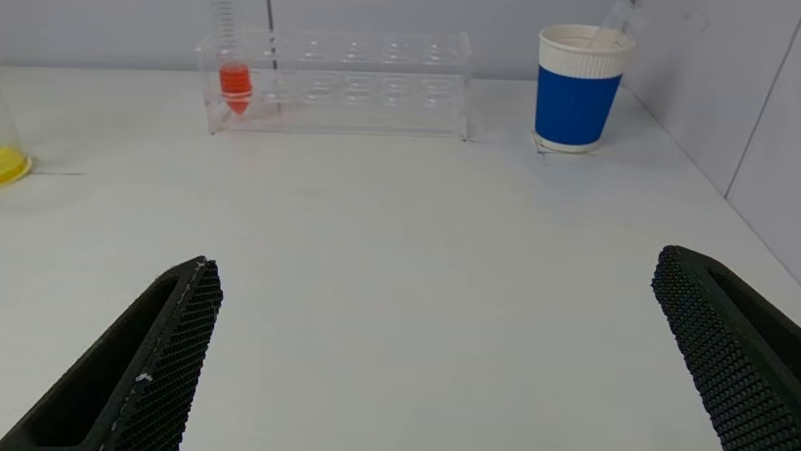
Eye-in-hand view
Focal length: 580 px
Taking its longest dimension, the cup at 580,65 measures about 10.9 centimetres.
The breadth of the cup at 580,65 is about 6.3 centimetres.
